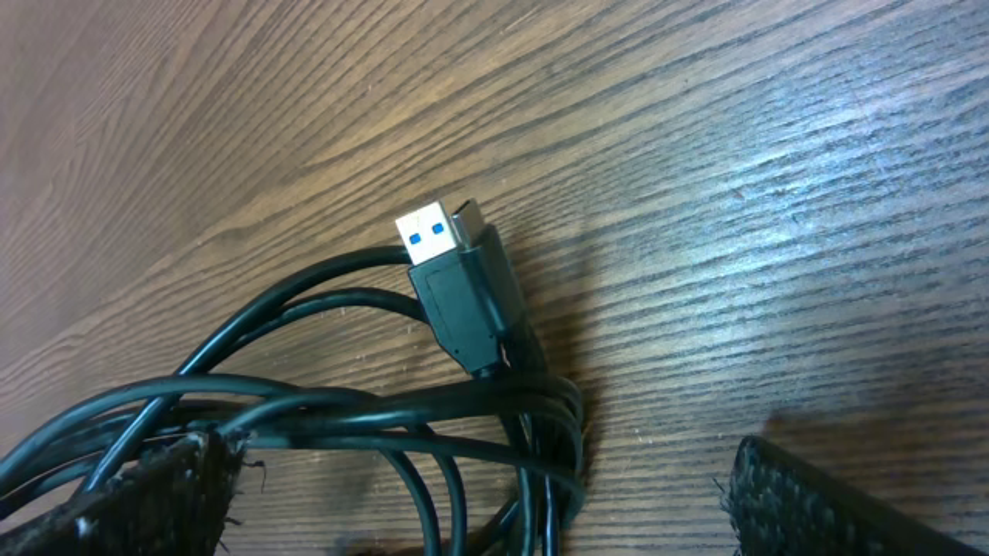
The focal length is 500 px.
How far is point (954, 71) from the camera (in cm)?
10.1
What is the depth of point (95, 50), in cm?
35.5
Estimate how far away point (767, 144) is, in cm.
11.9
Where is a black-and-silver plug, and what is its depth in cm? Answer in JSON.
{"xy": [461, 275], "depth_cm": 10.5}
